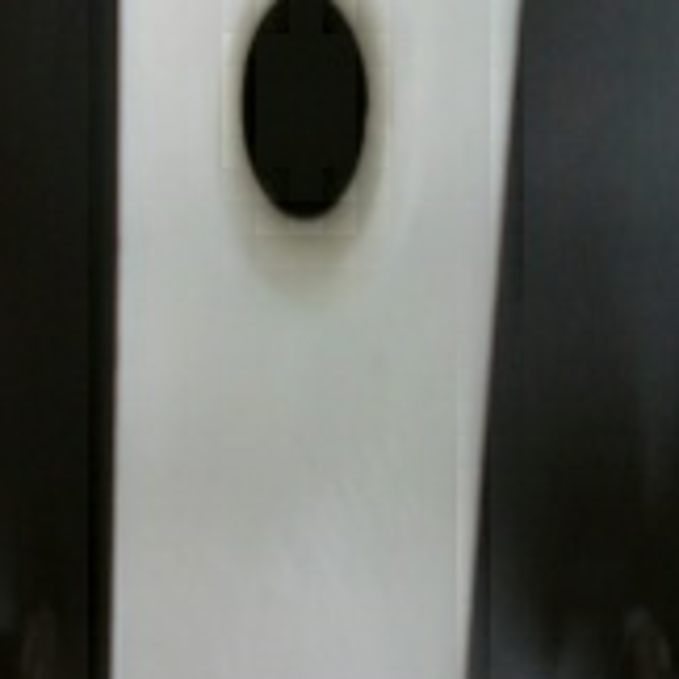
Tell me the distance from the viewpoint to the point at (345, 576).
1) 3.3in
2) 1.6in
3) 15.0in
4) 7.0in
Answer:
1)
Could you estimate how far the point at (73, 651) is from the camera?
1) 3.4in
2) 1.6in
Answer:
1)
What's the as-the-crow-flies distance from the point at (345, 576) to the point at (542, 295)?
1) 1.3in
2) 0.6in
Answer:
1)
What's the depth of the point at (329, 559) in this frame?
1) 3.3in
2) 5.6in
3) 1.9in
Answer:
1)
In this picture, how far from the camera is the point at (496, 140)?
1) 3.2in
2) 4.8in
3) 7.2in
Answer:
1)
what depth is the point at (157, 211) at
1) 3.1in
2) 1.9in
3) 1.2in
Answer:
1)
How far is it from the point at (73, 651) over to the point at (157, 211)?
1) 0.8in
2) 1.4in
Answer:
2)
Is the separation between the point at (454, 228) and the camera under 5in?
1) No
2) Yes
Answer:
2)
